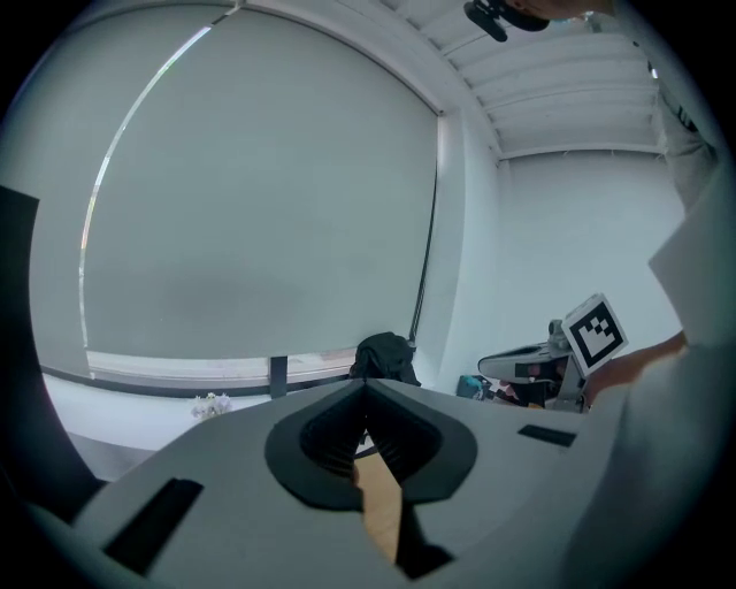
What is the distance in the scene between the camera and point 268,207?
1.753 ft

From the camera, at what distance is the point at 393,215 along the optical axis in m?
0.899

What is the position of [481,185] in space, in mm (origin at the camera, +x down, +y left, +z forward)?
(-921, -971, 1126)

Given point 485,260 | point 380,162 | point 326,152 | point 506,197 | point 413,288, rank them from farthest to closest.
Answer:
1. point 506,197
2. point 485,260
3. point 413,288
4. point 380,162
5. point 326,152

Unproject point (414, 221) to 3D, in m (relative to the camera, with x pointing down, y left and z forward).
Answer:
(-0.474, -0.318, 1.010)

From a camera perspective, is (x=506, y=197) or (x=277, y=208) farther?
(x=506, y=197)

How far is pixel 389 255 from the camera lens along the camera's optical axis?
0.922 metres

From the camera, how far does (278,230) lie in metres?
0.573

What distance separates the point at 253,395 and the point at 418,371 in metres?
1.024

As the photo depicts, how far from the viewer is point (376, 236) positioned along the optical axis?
0.849 m

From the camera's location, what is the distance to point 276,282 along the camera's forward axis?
599 mm

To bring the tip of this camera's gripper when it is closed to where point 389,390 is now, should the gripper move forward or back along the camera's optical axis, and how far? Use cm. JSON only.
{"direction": "back", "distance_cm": 2.2}

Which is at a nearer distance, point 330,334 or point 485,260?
point 330,334

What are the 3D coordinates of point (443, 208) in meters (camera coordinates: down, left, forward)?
(-0.627, -0.564, 1.089)

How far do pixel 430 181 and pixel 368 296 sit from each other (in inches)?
38.17

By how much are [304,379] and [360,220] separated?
82.3cm

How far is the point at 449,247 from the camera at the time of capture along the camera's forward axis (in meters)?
1.049

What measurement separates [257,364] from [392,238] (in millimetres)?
949

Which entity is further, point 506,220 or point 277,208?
point 506,220

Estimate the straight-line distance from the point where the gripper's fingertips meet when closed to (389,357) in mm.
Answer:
768

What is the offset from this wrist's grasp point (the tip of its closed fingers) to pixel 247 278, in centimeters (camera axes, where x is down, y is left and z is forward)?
(-11.6, 40.9, 42.5)

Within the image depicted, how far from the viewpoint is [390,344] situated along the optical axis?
34.41 inches

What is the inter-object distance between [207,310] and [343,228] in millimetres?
613

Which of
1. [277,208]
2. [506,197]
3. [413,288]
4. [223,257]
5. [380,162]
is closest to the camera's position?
[223,257]

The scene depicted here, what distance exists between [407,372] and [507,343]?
1353 millimetres

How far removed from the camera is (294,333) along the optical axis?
2.197 ft

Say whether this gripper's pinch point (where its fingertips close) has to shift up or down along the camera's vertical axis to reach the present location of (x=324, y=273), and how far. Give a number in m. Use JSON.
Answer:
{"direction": "up", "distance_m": 0.153}
